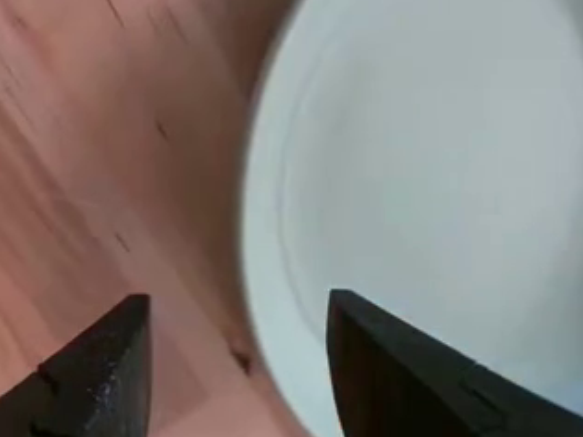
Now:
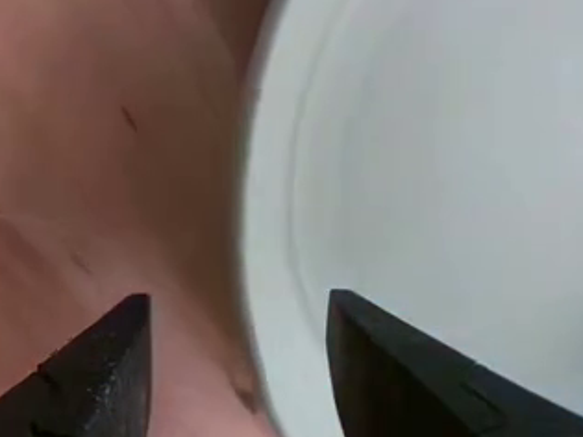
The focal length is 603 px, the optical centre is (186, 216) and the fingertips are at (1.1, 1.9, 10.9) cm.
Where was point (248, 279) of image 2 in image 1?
[247, 264]
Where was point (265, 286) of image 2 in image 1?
[260, 264]
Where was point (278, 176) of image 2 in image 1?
[272, 180]
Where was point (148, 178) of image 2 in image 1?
[174, 177]
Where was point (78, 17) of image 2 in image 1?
[130, 57]
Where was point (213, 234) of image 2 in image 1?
[220, 225]
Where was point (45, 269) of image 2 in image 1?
[95, 242]
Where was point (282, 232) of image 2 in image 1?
[274, 225]
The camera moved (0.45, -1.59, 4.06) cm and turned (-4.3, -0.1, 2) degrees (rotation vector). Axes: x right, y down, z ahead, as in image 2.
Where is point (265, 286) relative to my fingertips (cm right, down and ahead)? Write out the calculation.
Match in image 1: (260, 264)
Lens distortion: small
Without the rotation = (260, 264) rotated by (4.3, 0.1, -2) degrees = (262, 216)
Disparity in y = 216 − 286 = -70 px
Pixels from centre = 216 − 216 = 0 px
Depth = (focal length × move down − pixels from centre × move ahead) / disparity = (603 × (-1.59) − 0 × 4.06) / (-70) = (-958.77 − 0) / (-70) = -958.77 / (-70) = 13.7 cm
Right of the camera = (x − centre x) × depth / focal length = (265 − 186) × 13.7 / 603 = 1.8 cm
Down from the camera = (y − centre y) × depth / focal length = (286 − 216) × 13.7 / 603 = 1.6 cm
Offset = (right, down, depth) − fingertips = (1.8, 1.6, 13.7) − (1.1, 1.9, 10.9) = (0.7, -0.3, 2.8) cm
Between the fingers? no
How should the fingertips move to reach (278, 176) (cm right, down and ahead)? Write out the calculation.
Match in image 1: (272, 180)
Lens distortion: small
Without the rotation = (272, 180) rotated by (4.3, 0.1, -2) degrees = (272, 131)
Disparity in y = 131 − 176 = -45 px
Pixels from centre = 131 − 216 = -85 px
Depth = (focal length × move down − pixels from centre × move ahead) / disparity = (603 × (-1.59) − (-85) × 4.06) / (-45) = (-958.77 − (-345.1)) / (-45) = -613.67 / (-45) = 13.6 cm
Right of the camera = (x − centre x) × depth / focal length = (278 − 186) × 13.6 / 603 = 2.1 cm
Down from the camera = (y − centre y) × depth / focal length = (176 − 216) × 13.6 / 603 = -0.9 cm
Offset = (right, down, depth) − fingertips = (2.1, -0.9, 13.6) − (1.1, 1.9, 10.9) = (1.0, -2.8, 2.7) cm
Between the fingers? no
